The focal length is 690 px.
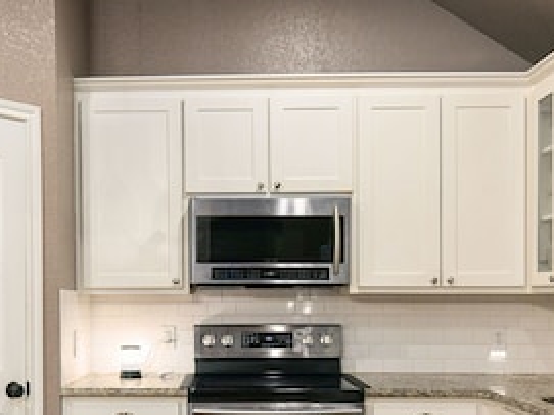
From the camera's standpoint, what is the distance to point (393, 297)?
3790 mm

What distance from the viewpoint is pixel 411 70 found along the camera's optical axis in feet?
13.3

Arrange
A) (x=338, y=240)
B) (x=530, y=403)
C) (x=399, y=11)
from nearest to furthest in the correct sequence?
(x=530, y=403) < (x=338, y=240) < (x=399, y=11)

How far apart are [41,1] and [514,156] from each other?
7.69 ft

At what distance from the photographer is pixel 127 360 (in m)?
3.44

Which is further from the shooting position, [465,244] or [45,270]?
[465,244]

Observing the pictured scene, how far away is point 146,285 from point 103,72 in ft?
4.21

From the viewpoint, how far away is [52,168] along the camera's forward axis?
3039 mm

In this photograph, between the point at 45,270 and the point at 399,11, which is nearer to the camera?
the point at 45,270

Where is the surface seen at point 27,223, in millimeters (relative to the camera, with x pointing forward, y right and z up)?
(2899, -1068, -71)

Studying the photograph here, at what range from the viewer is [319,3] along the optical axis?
405 cm

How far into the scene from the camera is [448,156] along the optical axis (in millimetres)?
3570

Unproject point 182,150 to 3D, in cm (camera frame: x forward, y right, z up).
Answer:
(348, -47, 28)

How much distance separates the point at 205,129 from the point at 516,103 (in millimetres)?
1541

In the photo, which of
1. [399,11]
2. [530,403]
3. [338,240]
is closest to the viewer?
[530,403]

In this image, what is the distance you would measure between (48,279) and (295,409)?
1245 millimetres

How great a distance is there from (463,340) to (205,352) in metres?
1.40

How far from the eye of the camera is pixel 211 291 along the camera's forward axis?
12.2ft

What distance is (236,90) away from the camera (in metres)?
3.54

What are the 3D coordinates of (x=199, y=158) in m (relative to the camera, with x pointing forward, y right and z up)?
(3.49, -0.39, 0.24)

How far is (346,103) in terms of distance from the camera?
3567 mm

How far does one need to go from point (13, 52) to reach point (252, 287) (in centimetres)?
152
